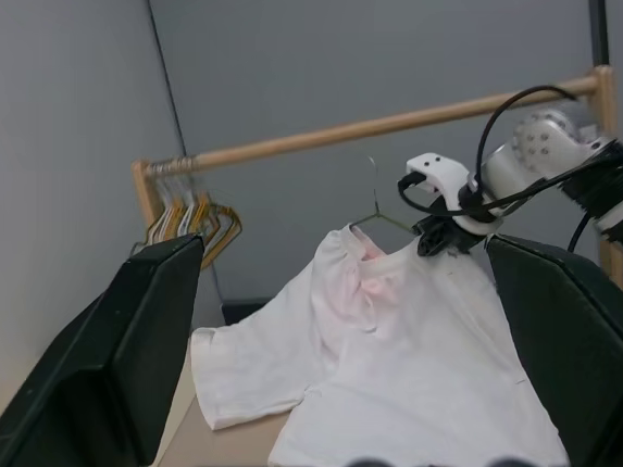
The distance from the camera to the wooden rail at (370, 128) is 64 cm.
The actual distance between the wooden rail at (370, 128) and the point at (590, 403) is close to 61 cm.
Comparing how far the point at (495, 252) and the point at (445, 409) are from the camera, the farther is the point at (445, 409).
The z-distance from the camera to the point at (533, 260) is 9 cm.
The point at (600, 354) lies at a distance from the point at (445, 409) of about 43 cm.
As for the point at (590, 403) and the point at (320, 344), the farther away is the point at (320, 344).
